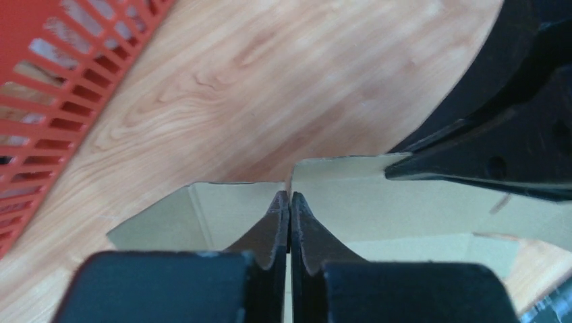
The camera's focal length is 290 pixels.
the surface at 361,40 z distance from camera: 289 millimetres
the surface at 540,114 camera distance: 66 millimetres
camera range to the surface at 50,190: 263 millimetres
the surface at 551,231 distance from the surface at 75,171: 447 millimetres
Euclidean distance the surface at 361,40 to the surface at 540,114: 251 millimetres
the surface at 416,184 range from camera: 201 millimetres
